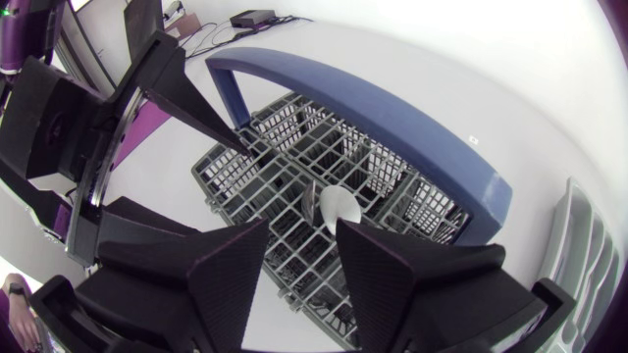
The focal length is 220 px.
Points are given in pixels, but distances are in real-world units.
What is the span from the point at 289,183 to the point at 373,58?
46.6 centimetres

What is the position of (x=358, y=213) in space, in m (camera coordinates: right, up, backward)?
(0.031, -0.028, -0.126)

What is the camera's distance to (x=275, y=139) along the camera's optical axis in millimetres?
207

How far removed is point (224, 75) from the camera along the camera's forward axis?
0.159 metres

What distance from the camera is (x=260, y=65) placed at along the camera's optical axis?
9.8 centimetres

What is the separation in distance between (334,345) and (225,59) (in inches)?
10.98

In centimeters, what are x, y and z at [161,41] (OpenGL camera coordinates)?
(-9.0, 7.7, -10.2)

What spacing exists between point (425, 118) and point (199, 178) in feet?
0.625

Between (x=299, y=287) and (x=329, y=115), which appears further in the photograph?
(x=329, y=115)

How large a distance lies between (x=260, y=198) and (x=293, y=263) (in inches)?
2.29

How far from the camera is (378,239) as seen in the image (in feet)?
0.253

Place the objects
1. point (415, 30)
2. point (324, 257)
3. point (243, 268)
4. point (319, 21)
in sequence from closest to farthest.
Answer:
1. point (243, 268)
2. point (324, 257)
3. point (415, 30)
4. point (319, 21)

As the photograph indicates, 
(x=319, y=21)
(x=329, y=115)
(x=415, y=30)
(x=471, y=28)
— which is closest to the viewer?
(x=329, y=115)

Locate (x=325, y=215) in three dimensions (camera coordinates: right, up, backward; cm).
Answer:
(1.1, -2.8, -12.3)

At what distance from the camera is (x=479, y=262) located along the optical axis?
0.044 m

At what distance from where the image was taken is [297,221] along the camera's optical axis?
0.155 m

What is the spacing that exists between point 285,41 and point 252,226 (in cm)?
70.3

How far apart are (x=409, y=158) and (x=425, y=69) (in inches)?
20.06

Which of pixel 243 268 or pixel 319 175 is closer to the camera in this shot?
pixel 243 268

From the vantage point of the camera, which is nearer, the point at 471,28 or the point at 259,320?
the point at 259,320

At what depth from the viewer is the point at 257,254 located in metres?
0.106

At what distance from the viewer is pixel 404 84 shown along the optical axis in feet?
1.357

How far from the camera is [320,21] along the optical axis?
73.3 centimetres
